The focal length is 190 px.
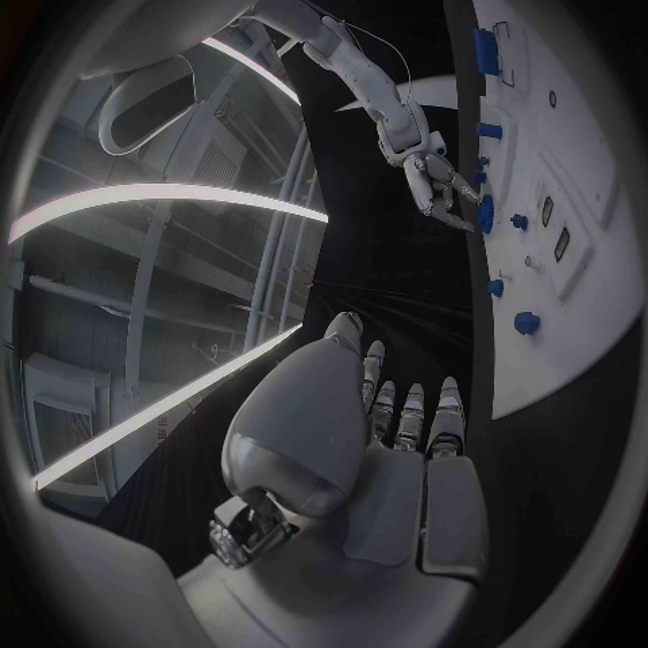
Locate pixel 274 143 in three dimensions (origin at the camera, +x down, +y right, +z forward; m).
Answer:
(-2.340, -0.822, 2.291)

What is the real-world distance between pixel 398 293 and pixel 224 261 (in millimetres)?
2081

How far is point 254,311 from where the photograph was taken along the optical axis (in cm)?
213.2

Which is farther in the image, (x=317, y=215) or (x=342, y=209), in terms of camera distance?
(x=317, y=215)

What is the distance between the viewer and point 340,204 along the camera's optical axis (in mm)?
1598

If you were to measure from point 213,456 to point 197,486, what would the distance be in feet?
0.434

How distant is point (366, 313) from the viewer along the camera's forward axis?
1.201 metres

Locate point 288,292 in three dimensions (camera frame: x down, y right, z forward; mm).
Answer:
(-397, -550, 2582)

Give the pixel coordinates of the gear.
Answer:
[483, 211]

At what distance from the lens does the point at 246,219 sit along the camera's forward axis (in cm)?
222.4

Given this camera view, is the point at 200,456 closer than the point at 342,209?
Yes

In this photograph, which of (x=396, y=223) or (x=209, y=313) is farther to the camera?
(x=209, y=313)

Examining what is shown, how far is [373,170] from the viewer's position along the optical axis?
1.204 m

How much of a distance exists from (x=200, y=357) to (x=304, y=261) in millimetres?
1965

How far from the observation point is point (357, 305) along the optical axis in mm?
1264

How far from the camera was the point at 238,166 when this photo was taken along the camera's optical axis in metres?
2.017

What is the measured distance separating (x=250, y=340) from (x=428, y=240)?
2057 mm

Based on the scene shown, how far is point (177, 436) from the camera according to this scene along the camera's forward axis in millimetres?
664
